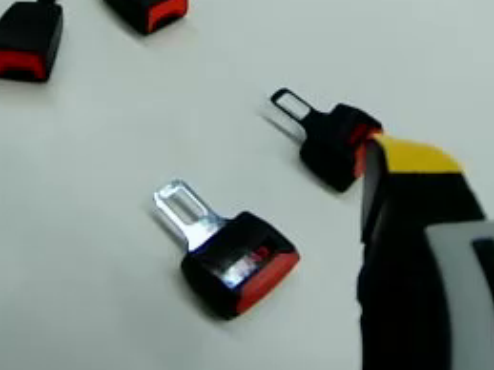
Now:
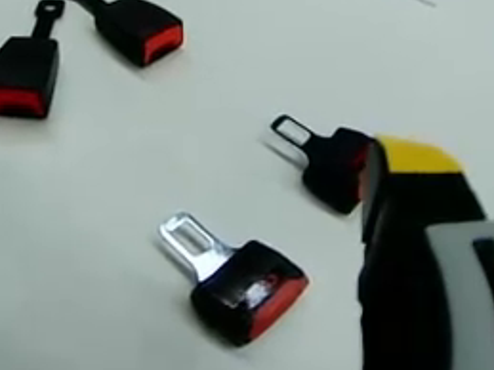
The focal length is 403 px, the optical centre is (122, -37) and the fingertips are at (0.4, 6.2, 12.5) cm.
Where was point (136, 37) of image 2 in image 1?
[140, 5]
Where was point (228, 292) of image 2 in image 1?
[218, 263]
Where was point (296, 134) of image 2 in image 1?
[295, 108]
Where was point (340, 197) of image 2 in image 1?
[337, 174]
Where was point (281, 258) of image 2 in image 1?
[272, 231]
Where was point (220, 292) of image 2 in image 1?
[210, 263]
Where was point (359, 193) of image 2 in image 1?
[356, 171]
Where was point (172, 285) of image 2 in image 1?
[164, 254]
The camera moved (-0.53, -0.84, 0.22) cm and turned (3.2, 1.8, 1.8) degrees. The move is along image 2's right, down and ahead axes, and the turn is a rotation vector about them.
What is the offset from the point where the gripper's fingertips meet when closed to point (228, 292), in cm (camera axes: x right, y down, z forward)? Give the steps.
Same point in image 1: (218, 263)
Lens distortion: too large to triangulate
Estimated depth ≈ 14.2 cm
Right of the camera ≈ 5.1 cm
Down from the camera ≈ 16.0 cm
From the fingertips = (right, down, depth) - fingertips = (5.1, 16.0, 14.2) - (0.4, 6.2, 12.5) = (4.7, 9.8, 1.7) cm
Between the fingers? no
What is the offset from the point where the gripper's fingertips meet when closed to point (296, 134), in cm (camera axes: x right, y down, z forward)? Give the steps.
Same point in image 1: (295, 108)
Lens distortion: too large to triangulate
Estimated depth ≈ 25.1 cm
Right of the camera ≈ 12.5 cm
Down from the camera ≈ 12.3 cm
From the fingertips = (right, down, depth) - fingertips = (12.5, 12.3, 25.1) - (0.4, 6.2, 12.5) = (12.1, 6.1, 12.6) cm
Between the fingers? no
